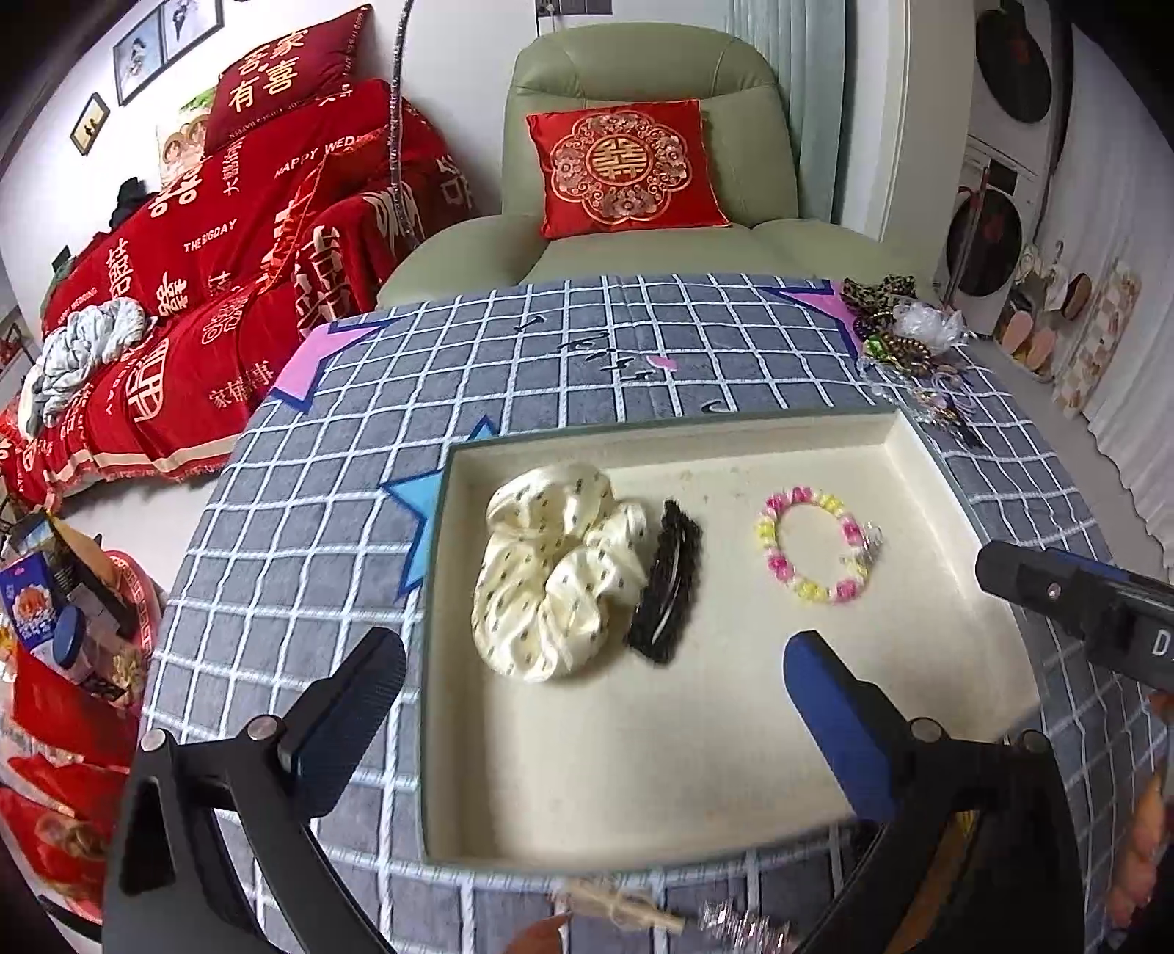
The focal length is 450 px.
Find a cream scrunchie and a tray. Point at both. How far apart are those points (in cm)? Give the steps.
Cream scrunchie: at (560, 551), depth ≈ 20.3 cm
Tray: at (625, 763), depth ≈ 16.6 cm
Difference across the image ≈ 9.1 cm
Depth difference = 20.3 - 16.6 = 3.7 cm
Total distance = √(difference across the image² + depth difference²) = √(9.1² + 3.7²) = 9.8 cm
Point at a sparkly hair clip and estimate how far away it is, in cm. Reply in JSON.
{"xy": [658, 621], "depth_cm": 19.3}
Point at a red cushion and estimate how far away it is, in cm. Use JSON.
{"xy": [617, 166], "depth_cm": 78.0}
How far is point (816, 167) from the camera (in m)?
0.874
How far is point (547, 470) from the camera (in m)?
0.199
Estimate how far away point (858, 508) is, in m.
0.238
